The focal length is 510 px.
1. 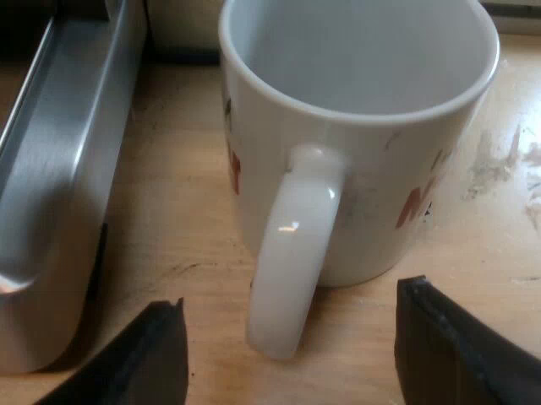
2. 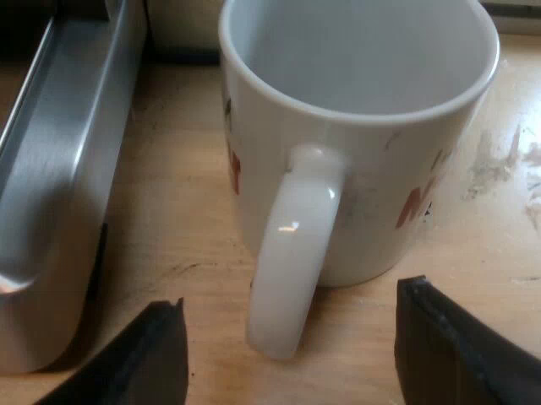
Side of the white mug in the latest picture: right.
